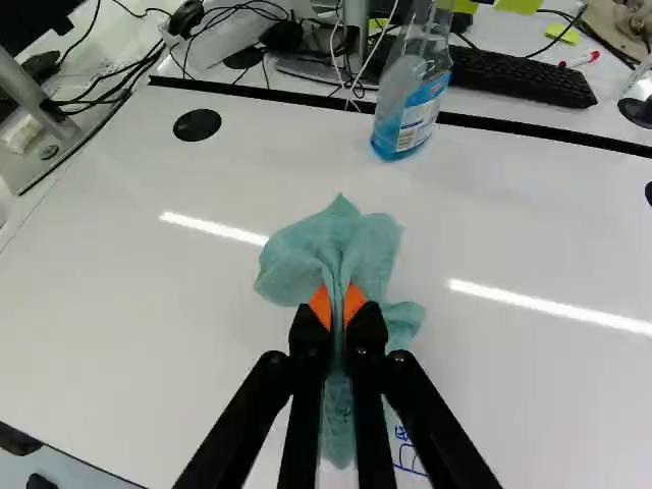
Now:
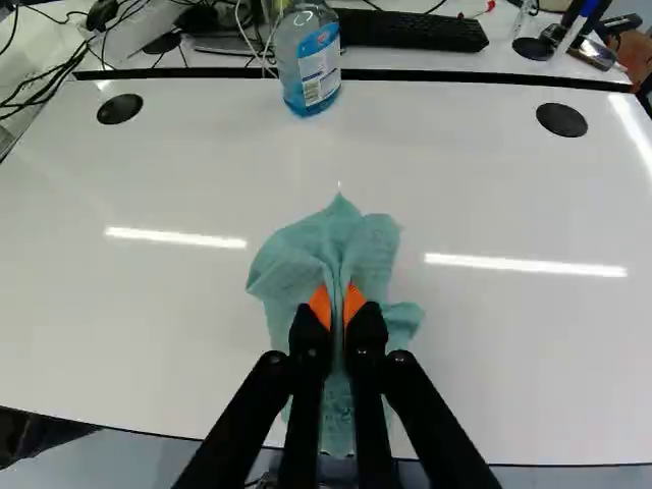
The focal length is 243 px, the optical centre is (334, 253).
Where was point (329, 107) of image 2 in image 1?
[416, 153]
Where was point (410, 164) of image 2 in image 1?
[506, 234]
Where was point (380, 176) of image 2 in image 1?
[472, 244]
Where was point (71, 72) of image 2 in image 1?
[147, 75]
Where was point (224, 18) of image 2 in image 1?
[310, 39]
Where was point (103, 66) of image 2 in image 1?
[183, 75]
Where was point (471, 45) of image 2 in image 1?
[577, 102]
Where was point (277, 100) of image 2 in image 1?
[362, 139]
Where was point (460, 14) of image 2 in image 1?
[563, 63]
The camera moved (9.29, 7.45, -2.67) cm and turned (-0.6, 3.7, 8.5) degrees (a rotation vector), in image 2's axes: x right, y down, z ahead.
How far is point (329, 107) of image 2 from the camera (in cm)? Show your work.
In image 1: (416, 153)
Lens distortion: small
Corrected for the turn = (416, 153) rotated by (0.6, -3.7, -8.5) degrees = (384, 142)
Disparity in x = 384 - 329 = 55 px
Pixels from centre = 384 - 334 = 50 px
Depth = (focal length * move right - pixels from centre * move ahead) / disparity = (243 * 9.29 - 50 * (-2.67)) / 55 = (2257.47 - (-133.5)) / 55 = 2390.97 / 55 = 43.5 cm
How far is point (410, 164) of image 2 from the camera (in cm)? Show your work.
In image 1: (506, 234)
Lens distortion: small
Corrected for the turn = (506, 234) rotated by (0.6, -3.7, -8.5) degrees = (479, 209)
Disparity in x = 479 - 410 = 69 px
Pixels from centre = 479 - 334 = 145 px
Depth = (focal length * move right - pixels from centre * move ahead) / disparity = (243 * 9.29 - 145 * (-2.67)) / 69 = (2257.47 - (-387.15)) / 69 = 2644.62 / 69 = 38.3 cm
